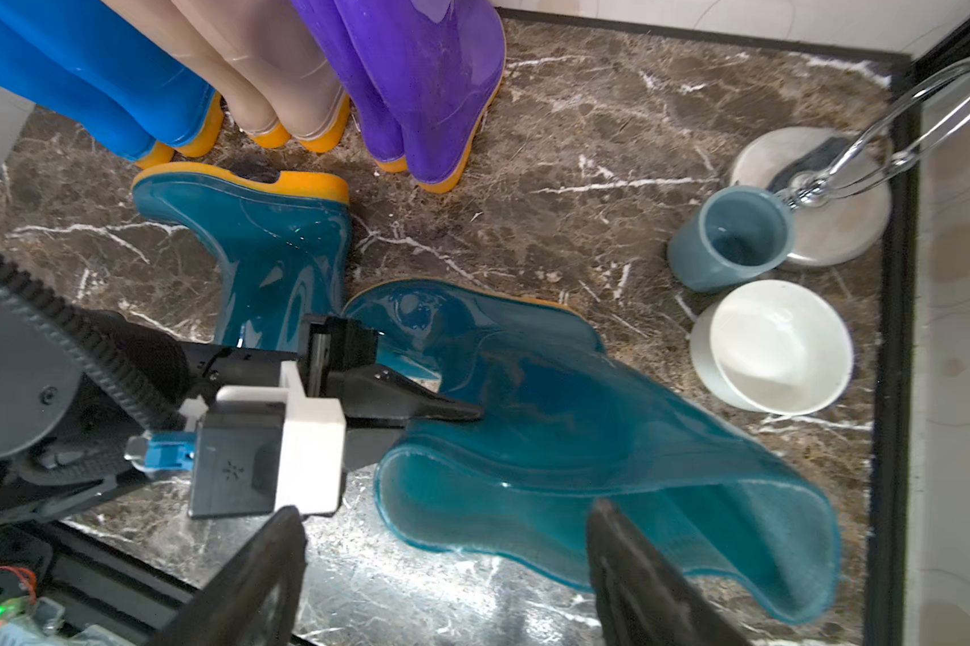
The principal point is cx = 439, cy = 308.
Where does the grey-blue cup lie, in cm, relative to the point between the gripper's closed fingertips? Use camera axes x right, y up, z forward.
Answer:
28.5, 11.2, 27.9
